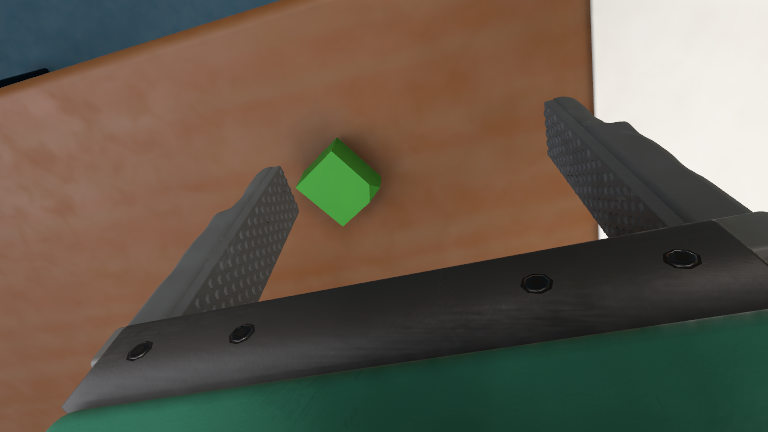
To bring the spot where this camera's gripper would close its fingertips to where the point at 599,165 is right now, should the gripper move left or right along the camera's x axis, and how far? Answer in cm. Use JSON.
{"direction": "right", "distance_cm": 4.8}

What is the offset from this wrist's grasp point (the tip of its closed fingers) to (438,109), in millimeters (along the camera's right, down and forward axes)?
(35, -68, 186)

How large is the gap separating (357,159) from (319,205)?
0.053 m

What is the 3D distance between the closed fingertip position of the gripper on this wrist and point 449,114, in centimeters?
20.3

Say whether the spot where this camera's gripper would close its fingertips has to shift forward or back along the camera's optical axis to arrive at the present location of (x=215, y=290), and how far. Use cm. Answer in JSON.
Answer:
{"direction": "back", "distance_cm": 6.1}

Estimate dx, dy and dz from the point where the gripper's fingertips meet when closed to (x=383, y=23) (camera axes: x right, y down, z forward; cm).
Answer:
(-1.2, -12.7, 15.4)

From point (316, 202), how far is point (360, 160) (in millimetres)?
55

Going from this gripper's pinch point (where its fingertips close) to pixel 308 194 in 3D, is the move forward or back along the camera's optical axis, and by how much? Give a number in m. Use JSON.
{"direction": "forward", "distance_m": 0.194}

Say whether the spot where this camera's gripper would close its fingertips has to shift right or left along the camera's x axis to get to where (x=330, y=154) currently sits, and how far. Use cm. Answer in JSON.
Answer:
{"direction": "left", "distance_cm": 5.6}

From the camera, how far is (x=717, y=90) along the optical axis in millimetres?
345

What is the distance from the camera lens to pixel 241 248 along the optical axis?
0.140 metres

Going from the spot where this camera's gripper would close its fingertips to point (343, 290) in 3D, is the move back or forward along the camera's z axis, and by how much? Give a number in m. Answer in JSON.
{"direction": "back", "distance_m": 0.105}

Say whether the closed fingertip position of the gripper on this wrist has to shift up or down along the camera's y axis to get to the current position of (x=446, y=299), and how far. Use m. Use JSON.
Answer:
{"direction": "down", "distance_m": 0.037}

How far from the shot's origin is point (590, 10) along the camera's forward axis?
324 mm

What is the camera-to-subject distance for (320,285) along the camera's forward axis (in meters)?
0.472

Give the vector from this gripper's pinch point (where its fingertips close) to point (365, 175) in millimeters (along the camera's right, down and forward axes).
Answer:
(-28, -12, 193)

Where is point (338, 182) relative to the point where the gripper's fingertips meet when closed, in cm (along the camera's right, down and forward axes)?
(-5.1, -0.5, 18.7)

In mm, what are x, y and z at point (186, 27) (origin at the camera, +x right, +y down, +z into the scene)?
(-495, -472, 1081)

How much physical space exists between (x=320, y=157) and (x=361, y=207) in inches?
2.25

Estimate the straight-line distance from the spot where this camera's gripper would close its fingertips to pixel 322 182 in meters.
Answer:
0.198
